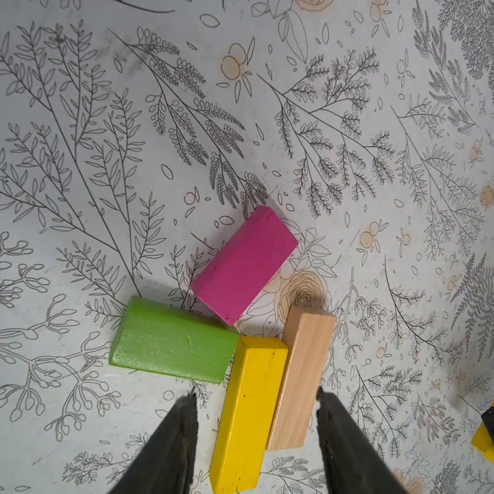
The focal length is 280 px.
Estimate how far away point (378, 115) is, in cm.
19.1
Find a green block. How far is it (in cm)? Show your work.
Pixel: (172, 342)
Edges: (119, 328), (229, 362)
Size in the image = sqrt((229 - 119)^2 + (362 - 328)^2) = 115 px
True size ≈ 6.2 cm
Distance from the camera = focal length * true size / size in the image = 280 * 6.2 / 115 = 15.1 cm
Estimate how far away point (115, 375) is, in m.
0.149
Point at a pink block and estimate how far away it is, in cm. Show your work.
Pixel: (241, 270)
Edges: (210, 307), (281, 221)
Size in the image = sqrt((281 - 210)^2 + (307 - 221)^2) = 112 px
True size ≈ 6.0 cm
Distance from the camera = focal length * true size / size in the image = 280 * 6.0 / 112 = 15.0 cm
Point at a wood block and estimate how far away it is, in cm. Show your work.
Pixel: (309, 330)
Edges: (279, 449), (314, 308)
Size in the image = sqrt((314 - 279)^2 + (449 - 308)^2) = 145 px
True size ≈ 9.3 cm
Distance from the camera = focal length * true size / size in the image = 280 * 9.3 / 145 = 18.0 cm
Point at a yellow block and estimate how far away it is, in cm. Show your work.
Pixel: (260, 355)
Edges: (222, 410), (271, 421)
Size in the image = sqrt((271 - 222)^2 + (421 - 410)^2) = 50 px
True size ≈ 3.3 cm
Distance from the camera = focal length * true size / size in the image = 280 * 3.3 / 50 = 18.5 cm
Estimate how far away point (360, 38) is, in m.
0.175
